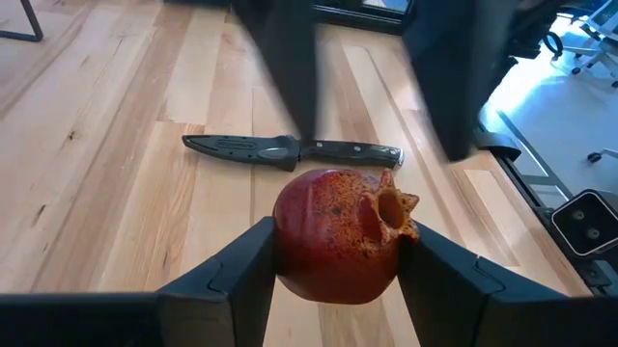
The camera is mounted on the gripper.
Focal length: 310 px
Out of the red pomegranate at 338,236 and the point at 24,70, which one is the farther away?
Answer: the point at 24,70
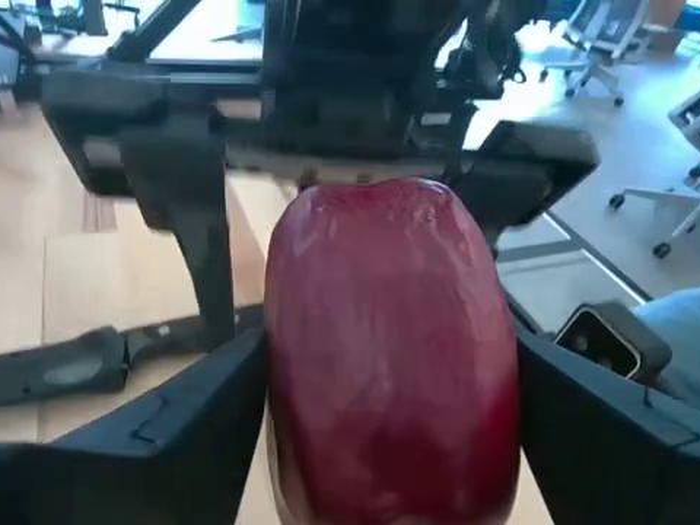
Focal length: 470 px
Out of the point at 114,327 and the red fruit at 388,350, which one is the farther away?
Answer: the point at 114,327
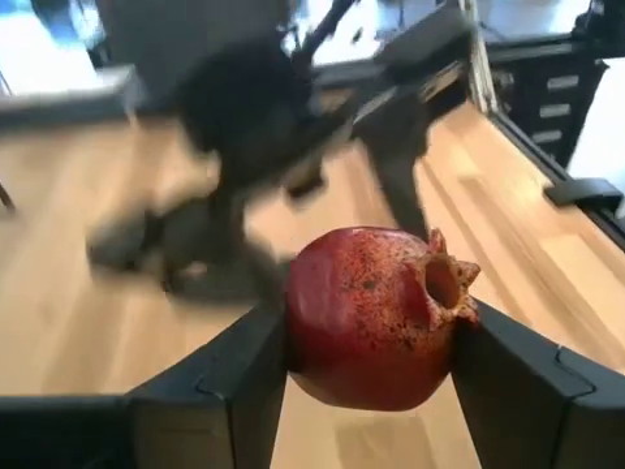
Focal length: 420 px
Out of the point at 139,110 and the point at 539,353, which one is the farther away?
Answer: the point at 139,110
